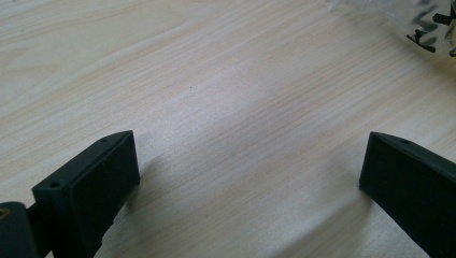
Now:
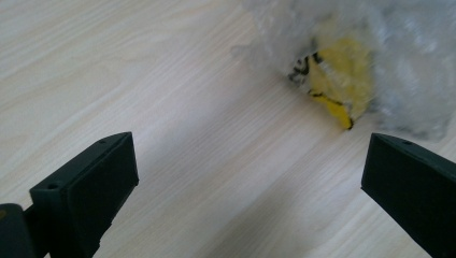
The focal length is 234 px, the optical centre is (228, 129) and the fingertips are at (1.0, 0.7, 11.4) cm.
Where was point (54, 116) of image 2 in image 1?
[96, 48]
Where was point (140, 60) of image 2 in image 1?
[211, 2]
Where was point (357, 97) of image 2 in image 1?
out of view
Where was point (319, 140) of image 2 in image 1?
out of view
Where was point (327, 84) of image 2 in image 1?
out of view
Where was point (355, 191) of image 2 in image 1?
out of view
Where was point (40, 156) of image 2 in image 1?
[71, 90]
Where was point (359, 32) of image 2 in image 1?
out of view
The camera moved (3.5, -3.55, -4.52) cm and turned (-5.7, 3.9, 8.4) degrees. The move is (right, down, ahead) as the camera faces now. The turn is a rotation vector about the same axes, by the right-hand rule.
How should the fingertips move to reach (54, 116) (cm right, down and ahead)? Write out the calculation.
Same point in image 1: (96, 48)
Lens distortion: small
Without the rotation = (96, 48) rotated by (5.7, -3.9, -8.4) degrees = (55, 40)
Disparity in y = 40 − 116 = -76 px
Pixels from centre = 40 − 129 = -89 px
Depth = (focal length × move down − pixels from centre × move ahead) ÷ disparity = (234 × (-3.55) − (-89) × (-4.52)) ÷ (-76) = (-830.7 − 402.28) ÷ (-76) = -1232.98 ÷ (-76) = 16.2 cm
Right of the camera ≈ -12.2 cm
Down from the camera ≈ -0.9 cm
Offset = (right, down, depth) − fingertips = (-12.2, -0.9, 16.2) − (1.0, 0.7, 11.4) = (-13.2, -1.6, 4.8) cm
Between the fingers? no
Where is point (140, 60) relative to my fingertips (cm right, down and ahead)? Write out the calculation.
Same point in image 1: (211, 2)
Lens distortion: small
Without the rotation = (211, 2) rotated by (5.7, -3.9, -8.4) degrees = (172, -26)
Disparity in y = -26 − 60 = -86 px
Pixels from centre = -26 − 129 = -155 px
Depth = (focal length × move down − pixels from centre × move ahead) ÷ disparity = (234 × (-3.55) − (-155) × (-4.52)) ÷ (-86) = (-830.7 − 700.6) ÷ (-86) = -1531.3 ÷ (-86) = 17.8 cm
Right of the camera = (x − centre x) × depth ÷ focal length = (140 − 228) × 17.8 ÷ 234 = -6.7 cm
Down from the camera = (y − centre y) × depth ÷ focal length = (60 − 129) × 17.8 ÷ 234 = -5.2 cm
Offset = (right, down, depth) − fingertips = (-6.7, -5.2, 17.8) − (1.0, 0.7, 11.4) = (-7.7, -5.9, 6.4) cm
Between the fingers? no
